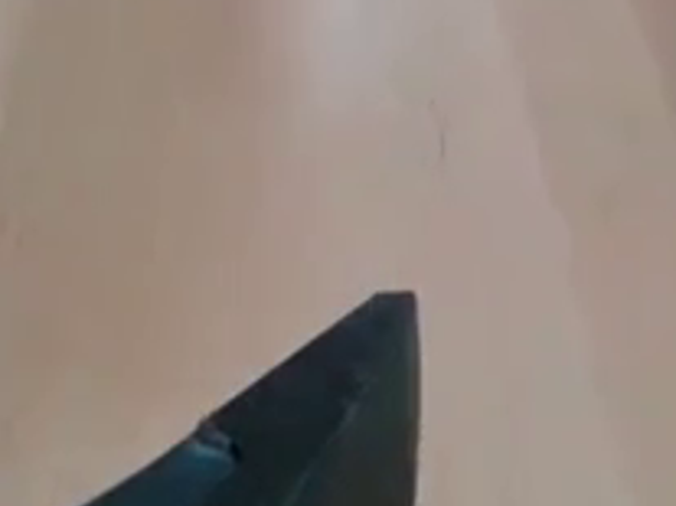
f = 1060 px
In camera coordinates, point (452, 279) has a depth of 25.9 centimeters.
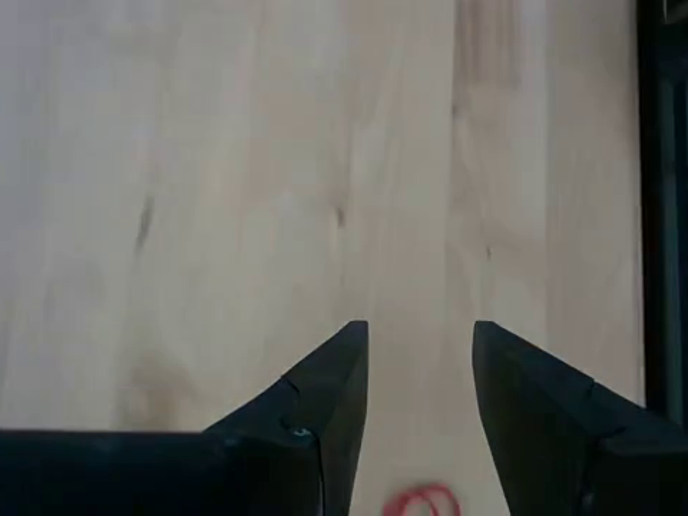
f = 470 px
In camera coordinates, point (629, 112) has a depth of 21.8 centimeters.
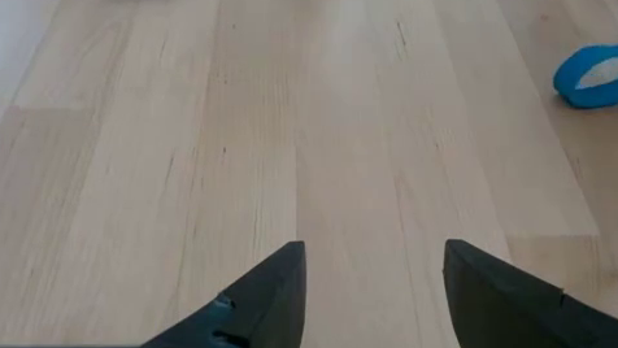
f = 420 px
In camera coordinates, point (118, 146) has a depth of 20.5 centimeters.
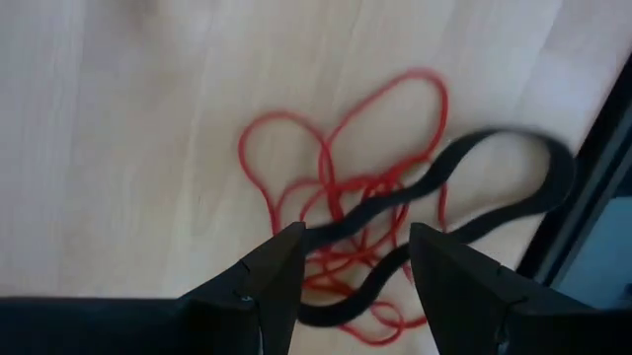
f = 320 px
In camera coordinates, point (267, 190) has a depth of 14.9 centimeters.
